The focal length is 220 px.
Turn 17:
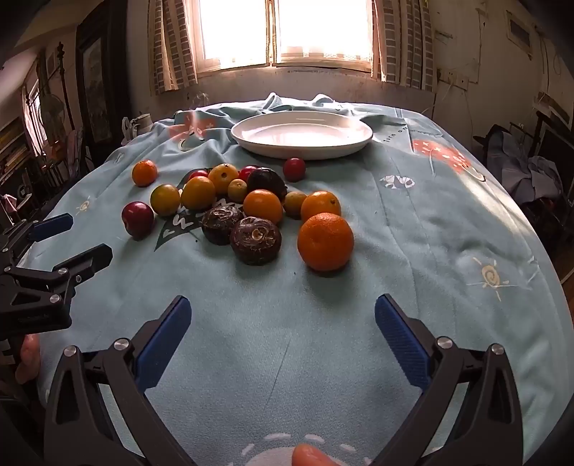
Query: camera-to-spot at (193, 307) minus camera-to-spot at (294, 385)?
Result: 1.7 inches
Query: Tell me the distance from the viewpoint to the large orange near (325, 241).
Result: 6.1 inches
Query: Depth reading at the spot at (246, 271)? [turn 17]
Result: 7.0 inches
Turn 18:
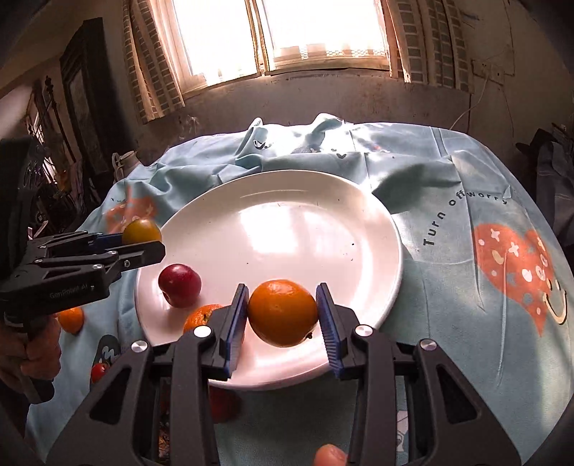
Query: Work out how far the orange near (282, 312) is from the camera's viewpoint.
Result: 3.9 inches
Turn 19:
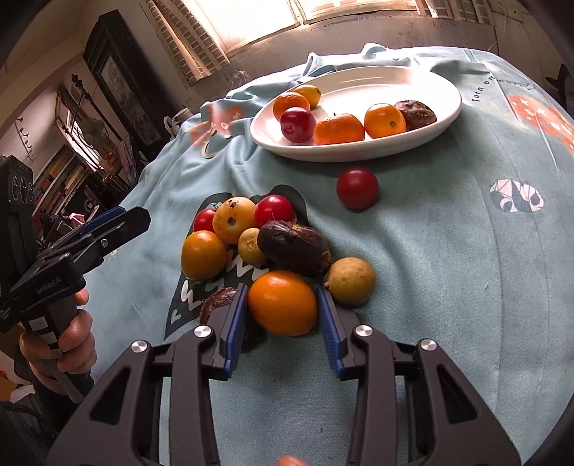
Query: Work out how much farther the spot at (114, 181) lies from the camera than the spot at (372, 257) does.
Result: 90.9 inches
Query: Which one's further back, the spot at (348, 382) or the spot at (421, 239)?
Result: The spot at (421, 239)
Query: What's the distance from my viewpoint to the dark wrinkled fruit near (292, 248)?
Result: 4.6 inches
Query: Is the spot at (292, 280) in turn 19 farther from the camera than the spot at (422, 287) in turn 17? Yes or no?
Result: No
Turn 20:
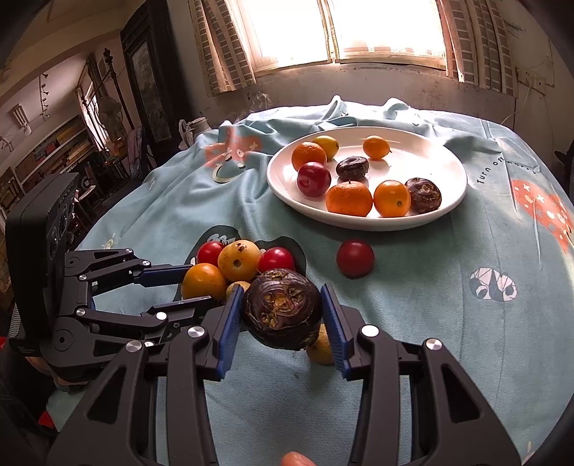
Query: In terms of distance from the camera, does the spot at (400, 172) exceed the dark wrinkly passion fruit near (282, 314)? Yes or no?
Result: Yes
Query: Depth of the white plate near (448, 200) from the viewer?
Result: 6.7 inches
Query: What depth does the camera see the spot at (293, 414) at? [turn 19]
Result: 3.5 inches
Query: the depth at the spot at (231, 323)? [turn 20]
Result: 3.5 inches
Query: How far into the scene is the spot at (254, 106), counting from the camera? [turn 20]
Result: 42.4 inches
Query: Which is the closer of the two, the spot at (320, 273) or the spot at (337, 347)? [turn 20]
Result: The spot at (337, 347)
